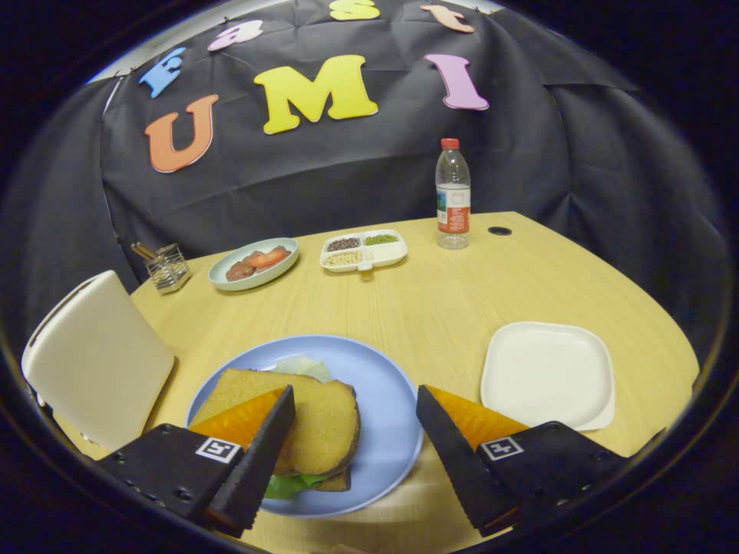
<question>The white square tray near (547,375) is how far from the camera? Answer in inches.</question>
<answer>The depth is 6.8 in.</answer>
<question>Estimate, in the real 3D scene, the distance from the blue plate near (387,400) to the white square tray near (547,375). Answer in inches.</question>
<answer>Around 6.2 in.</answer>
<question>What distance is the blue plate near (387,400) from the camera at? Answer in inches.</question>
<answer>Around 6.9 in.</answer>
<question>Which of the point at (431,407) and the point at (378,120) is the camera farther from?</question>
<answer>The farther one is the point at (378,120).</answer>
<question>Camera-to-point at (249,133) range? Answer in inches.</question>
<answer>The camera is 22.8 in from the point at (249,133).</answer>
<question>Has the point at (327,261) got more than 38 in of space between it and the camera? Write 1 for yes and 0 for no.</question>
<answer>0</answer>
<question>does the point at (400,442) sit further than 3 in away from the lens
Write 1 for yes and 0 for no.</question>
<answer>1</answer>
